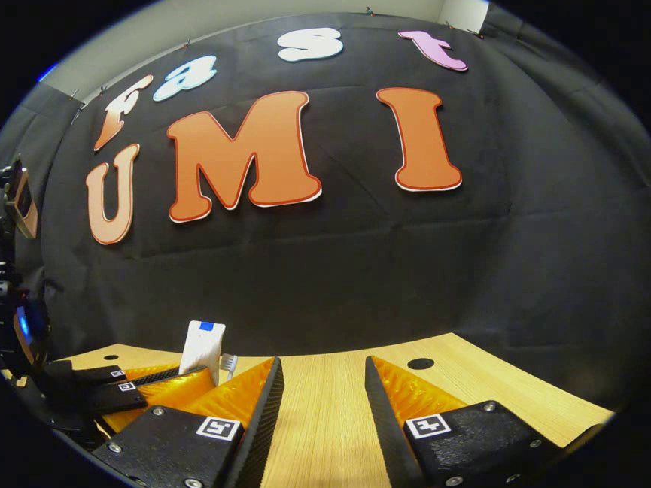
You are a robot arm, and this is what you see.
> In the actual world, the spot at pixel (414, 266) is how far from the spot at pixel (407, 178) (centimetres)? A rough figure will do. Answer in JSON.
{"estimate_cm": 21}
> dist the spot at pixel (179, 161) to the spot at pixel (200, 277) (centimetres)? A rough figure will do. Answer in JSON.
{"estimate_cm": 32}
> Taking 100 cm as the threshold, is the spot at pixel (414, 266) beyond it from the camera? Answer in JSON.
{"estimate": false}
